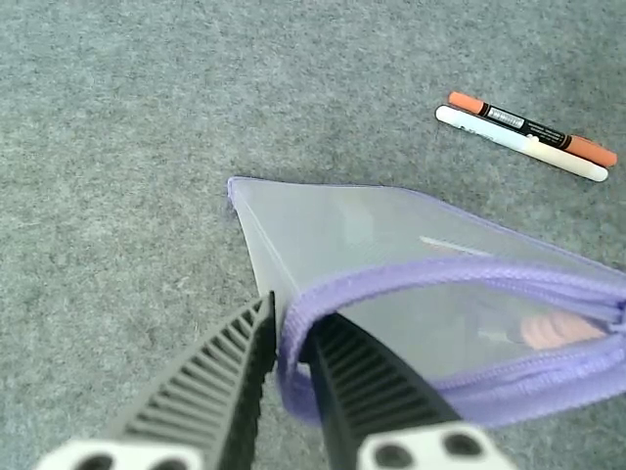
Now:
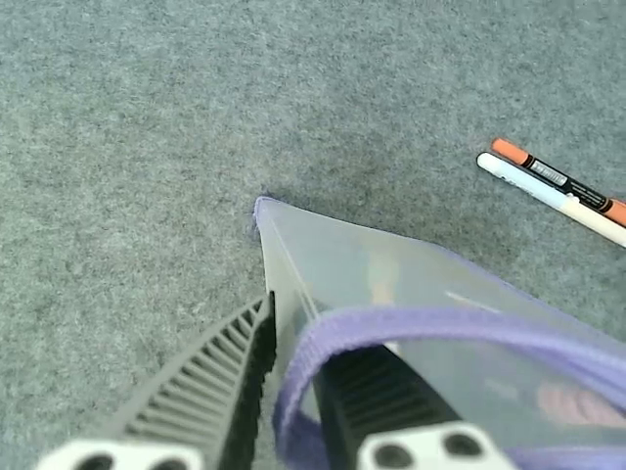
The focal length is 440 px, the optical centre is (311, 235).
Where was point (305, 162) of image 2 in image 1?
[270, 135]
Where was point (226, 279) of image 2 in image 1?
[207, 253]
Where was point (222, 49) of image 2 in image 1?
[178, 41]
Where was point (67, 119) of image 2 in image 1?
[36, 122]
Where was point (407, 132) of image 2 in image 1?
[365, 97]
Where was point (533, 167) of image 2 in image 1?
[490, 114]
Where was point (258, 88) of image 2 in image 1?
[217, 72]
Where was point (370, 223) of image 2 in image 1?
[340, 183]
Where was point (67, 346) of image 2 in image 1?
[59, 333]
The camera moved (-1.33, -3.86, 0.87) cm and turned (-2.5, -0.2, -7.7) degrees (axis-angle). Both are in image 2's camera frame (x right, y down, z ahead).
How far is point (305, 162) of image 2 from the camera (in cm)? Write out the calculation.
Same point in image 1: (270, 135)
Lens distortion: small
Corrected for the turn = (270, 135) rotated by (2.5, 0.2, 7.7) degrees = (286, 110)
Disparity in y = 110 - 162 = -52 px
Pixels from centre = 110 - 235 = -125 px
Depth = (focal length · move down - pixels from centre · move ahead) / disparity = (440 · (-3.86) - (-125) · 0.87) / (-52) = (-1698.4 - (-108.75)) / (-52) = -1589.65 / (-52) = 30.6 cm
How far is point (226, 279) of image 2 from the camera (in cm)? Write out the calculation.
Same point in image 1: (207, 253)
Lens distortion: small
Corrected for the turn = (207, 253) rotated by (2.5, 0.2, 7.7) degrees = (208, 220)
Disparity in y = 220 - 279 = -59 px
Pixels from centre = 220 - 235 = -15 px
Depth = (focal length · move down - pixels from centre · move ahead) / disparity = (440 · (-3.86) - (-15) · 0.87) / (-59) = (-1698.4 - (-13.05)) / (-59) = -1685.35 / (-59) = 28.6 cm
